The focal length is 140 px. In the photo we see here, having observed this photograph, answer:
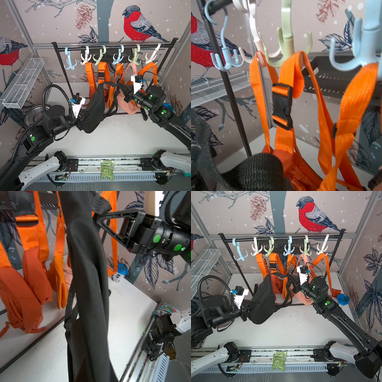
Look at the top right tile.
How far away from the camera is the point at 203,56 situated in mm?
648

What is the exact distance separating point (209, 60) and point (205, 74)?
0.064 meters

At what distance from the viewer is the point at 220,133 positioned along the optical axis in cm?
75.2

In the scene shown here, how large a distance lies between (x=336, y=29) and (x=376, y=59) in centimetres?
41.2

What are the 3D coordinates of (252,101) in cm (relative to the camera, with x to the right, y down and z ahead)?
(-21.1, 3.6, 86.9)

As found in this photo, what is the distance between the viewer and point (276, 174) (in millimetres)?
83

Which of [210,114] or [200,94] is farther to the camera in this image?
[210,114]

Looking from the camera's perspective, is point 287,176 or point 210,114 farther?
point 210,114

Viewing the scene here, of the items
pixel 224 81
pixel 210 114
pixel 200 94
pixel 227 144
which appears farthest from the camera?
pixel 227 144

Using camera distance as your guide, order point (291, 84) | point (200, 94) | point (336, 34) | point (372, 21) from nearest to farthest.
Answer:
point (372, 21)
point (291, 84)
point (336, 34)
point (200, 94)

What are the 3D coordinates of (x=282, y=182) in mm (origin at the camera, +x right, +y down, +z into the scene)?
(-2, 47, 80)

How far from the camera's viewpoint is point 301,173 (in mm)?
266

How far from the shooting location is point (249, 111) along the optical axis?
0.864m

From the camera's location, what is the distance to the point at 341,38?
0.523m

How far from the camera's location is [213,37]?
13.51 inches

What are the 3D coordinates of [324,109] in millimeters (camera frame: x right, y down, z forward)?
(60, 20, 229)

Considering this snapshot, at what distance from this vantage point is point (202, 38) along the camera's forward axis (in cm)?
63.7

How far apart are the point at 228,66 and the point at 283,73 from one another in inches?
6.74

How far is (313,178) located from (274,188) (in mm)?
250

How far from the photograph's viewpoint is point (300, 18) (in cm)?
60.0

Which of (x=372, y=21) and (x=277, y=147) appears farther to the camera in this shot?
(x=277, y=147)

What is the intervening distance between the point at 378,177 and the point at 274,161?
195mm

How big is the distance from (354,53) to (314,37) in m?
0.432
